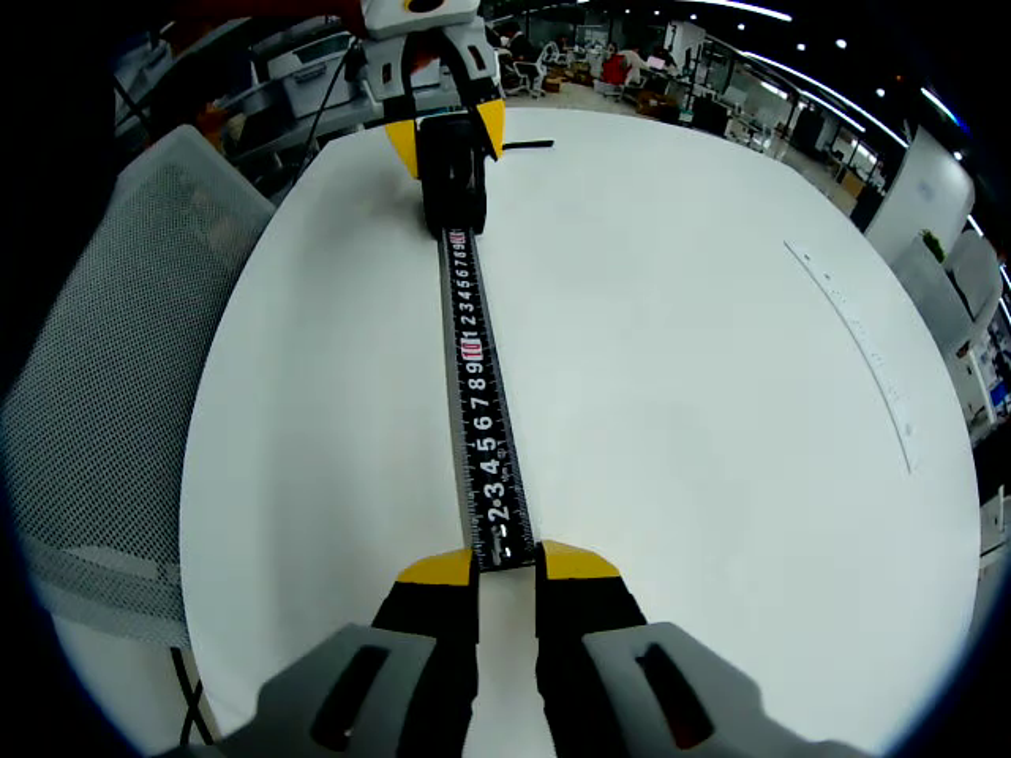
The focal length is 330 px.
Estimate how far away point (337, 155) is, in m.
0.350
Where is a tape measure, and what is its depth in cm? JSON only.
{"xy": [490, 477], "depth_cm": 13.2}
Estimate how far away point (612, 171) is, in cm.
30.1
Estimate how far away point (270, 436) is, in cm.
14.6
